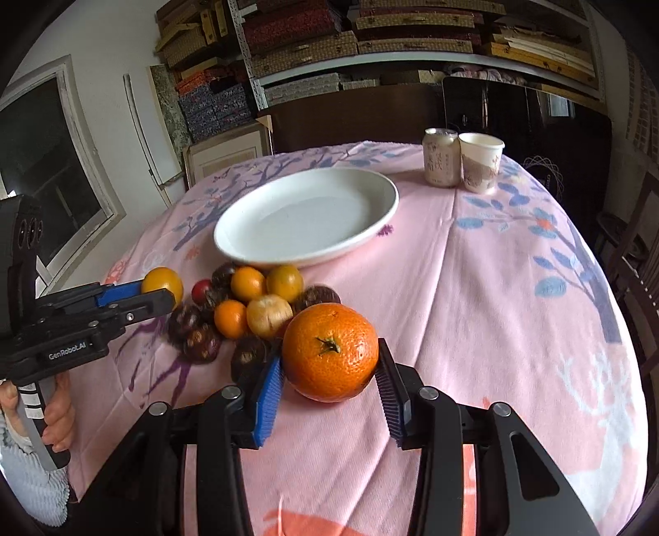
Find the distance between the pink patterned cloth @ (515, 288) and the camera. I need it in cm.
Around 19.5 cm

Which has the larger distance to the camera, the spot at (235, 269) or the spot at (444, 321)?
The spot at (235, 269)

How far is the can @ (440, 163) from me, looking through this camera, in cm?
Around 34.1 cm

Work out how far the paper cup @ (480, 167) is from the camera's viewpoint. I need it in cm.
Around 29.9 cm

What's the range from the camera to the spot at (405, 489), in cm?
Around 11.1 cm

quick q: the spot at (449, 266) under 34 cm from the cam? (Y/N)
Y

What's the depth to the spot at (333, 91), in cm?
Around 99.7 cm

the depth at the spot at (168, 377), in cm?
Around 20.7 cm

